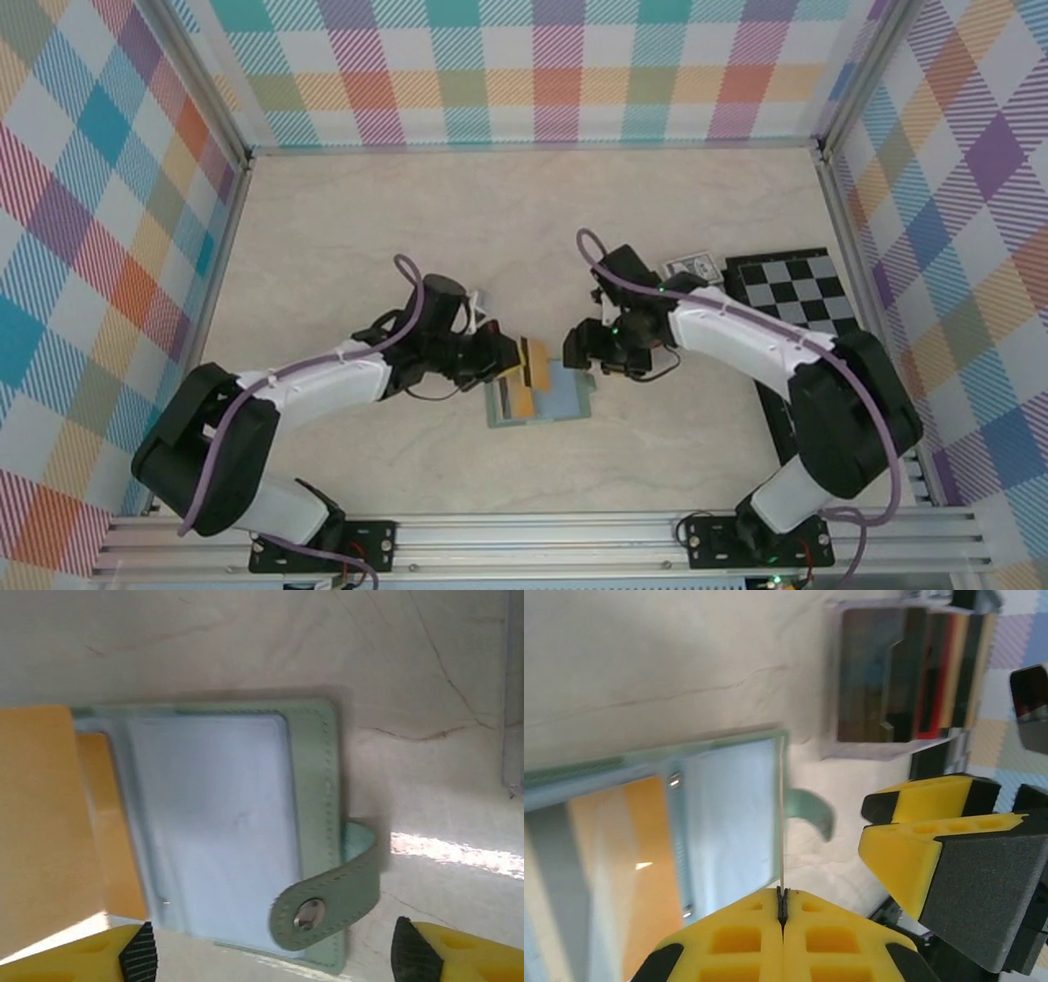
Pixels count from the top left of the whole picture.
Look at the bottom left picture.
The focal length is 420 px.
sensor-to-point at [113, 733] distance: 6.6 inches
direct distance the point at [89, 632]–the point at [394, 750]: 4.7 inches
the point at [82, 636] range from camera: 6.3 inches
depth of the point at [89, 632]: 6.2 inches
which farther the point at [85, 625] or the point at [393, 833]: the point at [85, 625]
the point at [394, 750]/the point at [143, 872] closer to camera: the point at [394, 750]
